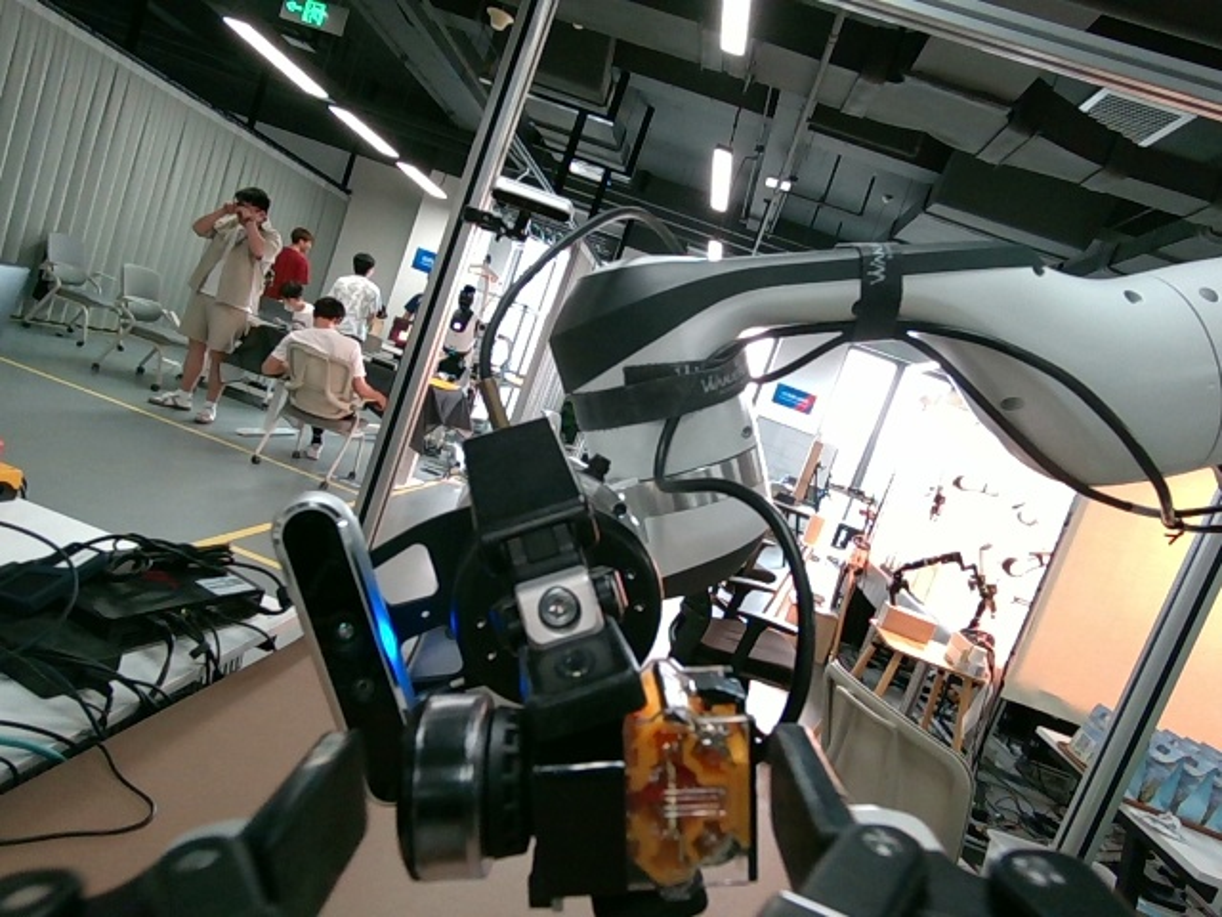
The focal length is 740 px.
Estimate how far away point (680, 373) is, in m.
0.37
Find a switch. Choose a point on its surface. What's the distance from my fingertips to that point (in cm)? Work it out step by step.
Where the fingertips would meet: at (570, 746), depth ~ 16.4 cm
Switch: at (688, 799), depth ~ 14.3 cm
Ahead = object depth - fingertip depth = 14.3 - 16.4 = -2.1 cm
Right of the fingertips ~ 2.4 cm
Down from the fingertips ~ 0.2 cm
Distance = sqrt(ahead**2 + right**2 + down**2) = sqrt((-2.1)**2 + 2.4**2 + 0.2**2) = 3.2 cm
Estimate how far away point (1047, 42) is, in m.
0.99
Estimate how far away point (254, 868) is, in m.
0.10
